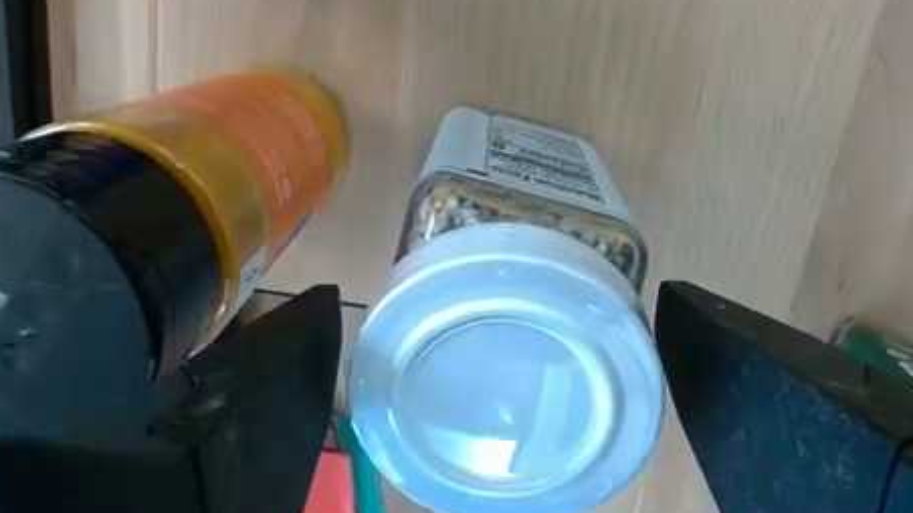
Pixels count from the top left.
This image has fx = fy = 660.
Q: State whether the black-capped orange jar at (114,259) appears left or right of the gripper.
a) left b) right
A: a)
